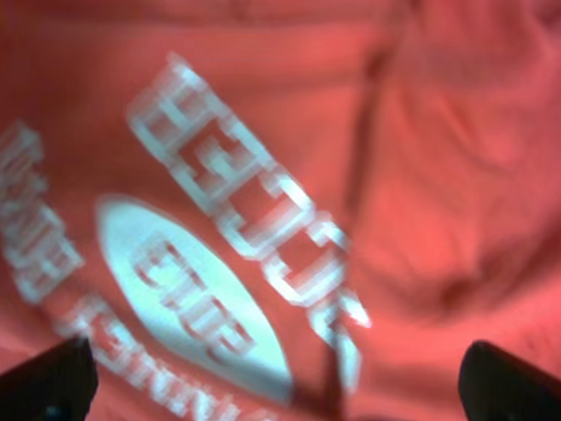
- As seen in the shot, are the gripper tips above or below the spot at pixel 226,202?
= below
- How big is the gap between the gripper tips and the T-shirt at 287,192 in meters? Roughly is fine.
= 0.13
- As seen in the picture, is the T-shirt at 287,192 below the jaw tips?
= no
